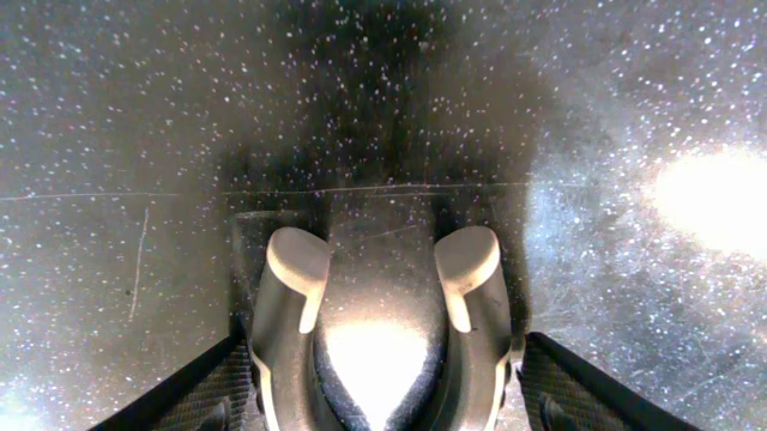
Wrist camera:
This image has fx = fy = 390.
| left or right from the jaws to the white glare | Right. |
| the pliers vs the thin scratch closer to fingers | The pliers. |
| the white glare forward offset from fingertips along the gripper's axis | 13 millimeters. |
